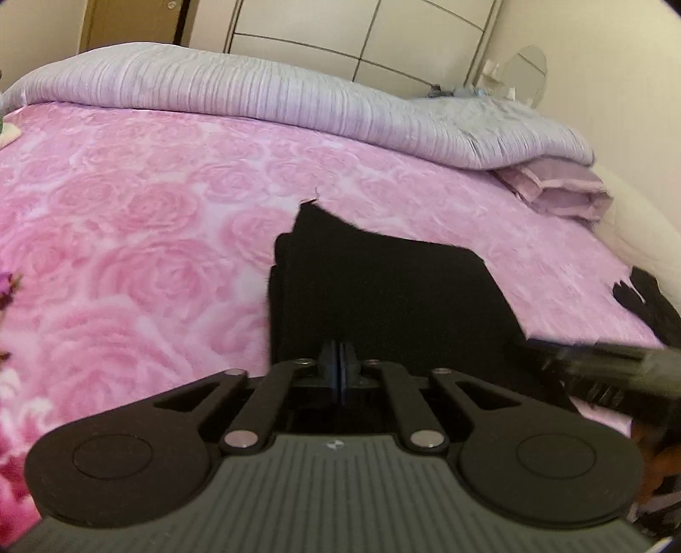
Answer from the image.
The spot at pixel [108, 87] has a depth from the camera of 49.8 centimetres.
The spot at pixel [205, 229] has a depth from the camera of 29.2 centimetres.
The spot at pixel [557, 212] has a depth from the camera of 86.6 centimetres.
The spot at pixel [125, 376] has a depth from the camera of 14.8 centimetres.
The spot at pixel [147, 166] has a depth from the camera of 36.9 centimetres.
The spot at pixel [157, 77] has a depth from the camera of 54.3 centimetres.
